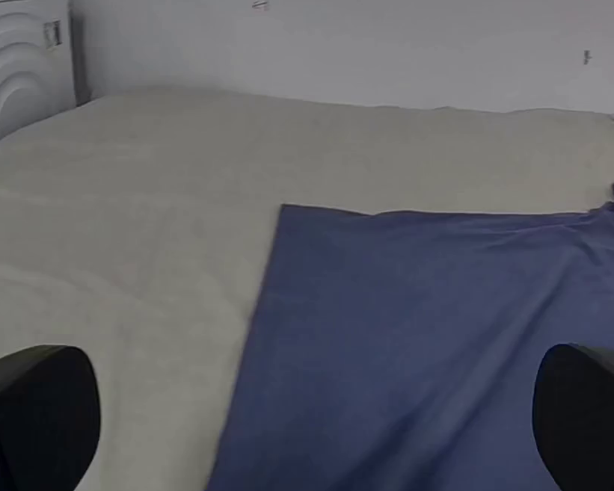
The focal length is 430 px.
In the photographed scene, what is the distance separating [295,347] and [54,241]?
0.322 meters

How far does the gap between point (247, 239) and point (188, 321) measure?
143 mm

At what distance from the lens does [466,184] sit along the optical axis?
0.633 metres

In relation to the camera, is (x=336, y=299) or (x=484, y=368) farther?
(x=336, y=299)

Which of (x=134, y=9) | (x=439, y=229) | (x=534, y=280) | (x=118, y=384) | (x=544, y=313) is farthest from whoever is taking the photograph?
(x=134, y=9)

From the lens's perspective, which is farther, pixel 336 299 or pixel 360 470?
pixel 336 299

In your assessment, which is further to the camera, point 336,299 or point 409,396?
point 336,299

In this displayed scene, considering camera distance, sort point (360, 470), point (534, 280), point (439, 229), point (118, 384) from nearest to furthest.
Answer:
point (360, 470), point (118, 384), point (534, 280), point (439, 229)

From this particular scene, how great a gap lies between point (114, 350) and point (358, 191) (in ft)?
1.301

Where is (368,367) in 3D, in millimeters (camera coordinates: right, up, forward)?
(49, -102, 342)

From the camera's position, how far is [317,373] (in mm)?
338

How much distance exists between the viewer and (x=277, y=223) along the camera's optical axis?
52.4 cm

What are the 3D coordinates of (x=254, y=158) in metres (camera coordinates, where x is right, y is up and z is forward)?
(-0.090, 0.147, 0.706)

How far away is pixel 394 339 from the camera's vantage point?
0.367 metres

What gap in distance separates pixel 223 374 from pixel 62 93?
3.724ft

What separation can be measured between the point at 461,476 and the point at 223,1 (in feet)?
4.012

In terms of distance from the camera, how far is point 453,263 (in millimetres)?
451

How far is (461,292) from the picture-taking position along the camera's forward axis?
0.414 meters

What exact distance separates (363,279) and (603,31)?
1140 mm

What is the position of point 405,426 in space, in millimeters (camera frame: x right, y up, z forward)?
(70, -136, 294)

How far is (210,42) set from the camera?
113.0cm

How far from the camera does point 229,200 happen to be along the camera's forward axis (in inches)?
22.52

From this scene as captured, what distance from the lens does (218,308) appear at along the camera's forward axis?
0.396 metres
